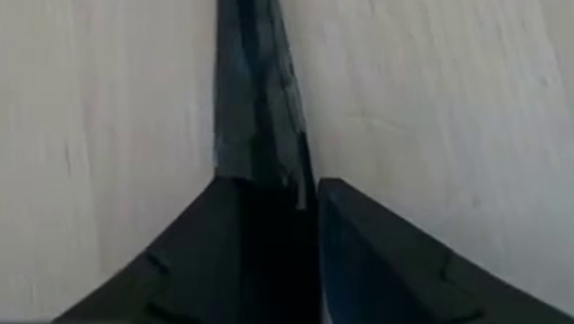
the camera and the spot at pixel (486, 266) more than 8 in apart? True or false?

false

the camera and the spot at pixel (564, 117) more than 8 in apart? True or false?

false

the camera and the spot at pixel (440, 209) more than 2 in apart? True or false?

true

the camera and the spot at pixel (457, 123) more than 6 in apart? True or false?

false

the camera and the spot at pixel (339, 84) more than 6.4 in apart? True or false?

false

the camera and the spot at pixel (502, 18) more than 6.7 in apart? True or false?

false

